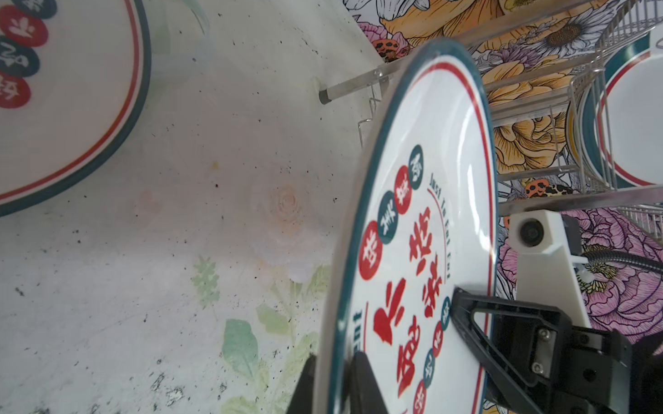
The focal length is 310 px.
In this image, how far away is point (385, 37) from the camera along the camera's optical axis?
0.556 meters

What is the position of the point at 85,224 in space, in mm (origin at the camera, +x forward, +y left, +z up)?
(174, 137, -9)

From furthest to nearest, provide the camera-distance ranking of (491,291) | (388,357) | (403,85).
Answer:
(491,291) > (388,357) > (403,85)

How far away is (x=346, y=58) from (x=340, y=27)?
0.139 ft

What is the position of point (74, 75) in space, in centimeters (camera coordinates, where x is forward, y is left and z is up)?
(17.5, 14.5, 7.0)

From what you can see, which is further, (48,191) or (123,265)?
(123,265)

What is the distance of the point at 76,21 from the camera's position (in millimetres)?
177

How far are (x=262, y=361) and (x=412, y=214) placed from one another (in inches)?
7.90

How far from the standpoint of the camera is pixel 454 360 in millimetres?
192

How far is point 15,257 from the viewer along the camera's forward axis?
150mm

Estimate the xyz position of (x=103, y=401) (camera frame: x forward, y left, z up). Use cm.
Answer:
(17.3, 12.4, -9.9)

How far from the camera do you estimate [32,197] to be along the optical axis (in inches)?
5.44

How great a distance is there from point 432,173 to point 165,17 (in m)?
0.220

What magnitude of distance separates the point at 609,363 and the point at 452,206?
129mm

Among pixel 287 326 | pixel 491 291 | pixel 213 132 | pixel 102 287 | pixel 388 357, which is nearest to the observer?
pixel 388 357

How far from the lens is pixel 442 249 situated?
0.176 metres

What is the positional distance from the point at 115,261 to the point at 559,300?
30.5cm

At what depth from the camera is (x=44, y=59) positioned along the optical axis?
16.2 centimetres

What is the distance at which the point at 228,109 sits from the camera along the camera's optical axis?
0.264 meters

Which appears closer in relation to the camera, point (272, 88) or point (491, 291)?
point (491, 291)

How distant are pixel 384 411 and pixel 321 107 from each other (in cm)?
35.5

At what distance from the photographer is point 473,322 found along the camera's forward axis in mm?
195
